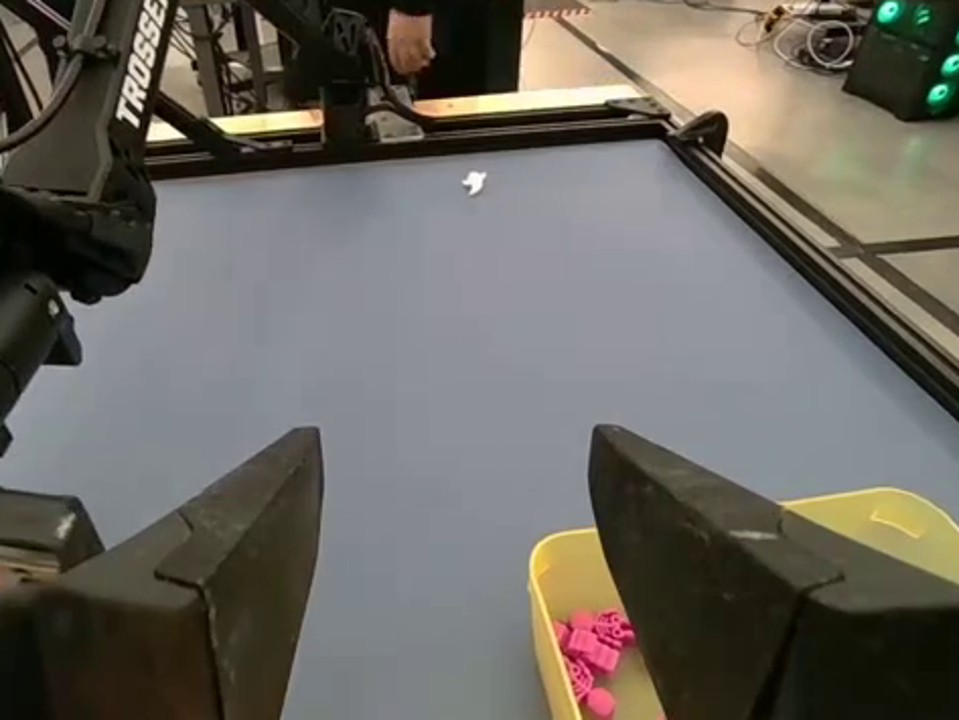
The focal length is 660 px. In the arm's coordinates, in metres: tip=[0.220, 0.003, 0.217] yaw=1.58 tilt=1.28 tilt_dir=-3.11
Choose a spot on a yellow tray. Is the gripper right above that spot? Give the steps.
Yellow tray: at (887, 518)
Going straight down, the gripper lands: below the image
Gap right in the image ≈ 0.207 m
Gap up in the image ≈ 0.118 m
Image right, in the arm's axes = (cos(yaw), sin(yaw)) = (cos(1.58), sin(1.58)) = (-0.009, 1.000)
Image up, in the arm's axes = (-sin(yaw), cos(yaw)) = (-1.000, -0.009)
Move = gap right · image right + gap up · image up = 0.207 · (-0.009, 1.000) + 0.118 · (-1.000, -0.009) = (-0.120, 0.206) m
Target = tip + move = (0.220, 0.003) + (-0.120, 0.206) = (0.100, 0.209) m
Length of the move = √((-0.120)² + 0.206²) = 0.238 m
Lined up (within 0.02 m)? 0.238 ≥ 0.02, so no
